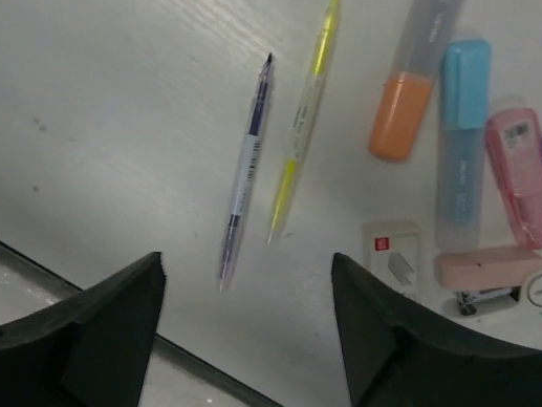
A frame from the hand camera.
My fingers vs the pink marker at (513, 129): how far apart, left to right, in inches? Around 6 inches to the right.
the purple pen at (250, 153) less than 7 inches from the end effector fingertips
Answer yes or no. yes
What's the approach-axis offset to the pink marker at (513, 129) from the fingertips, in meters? The pink marker at (513, 129): 0.09 meters.
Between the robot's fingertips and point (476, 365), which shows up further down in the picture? Point (476, 365) is further down in the picture.
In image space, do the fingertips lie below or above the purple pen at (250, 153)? The fingertips appear below the purple pen at (250, 153) in the picture.
